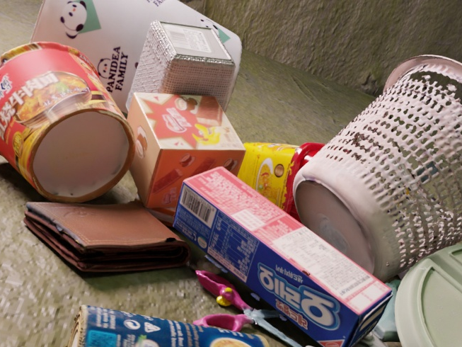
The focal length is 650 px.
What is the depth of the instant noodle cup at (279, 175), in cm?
82.9
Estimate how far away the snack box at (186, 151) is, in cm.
67.8
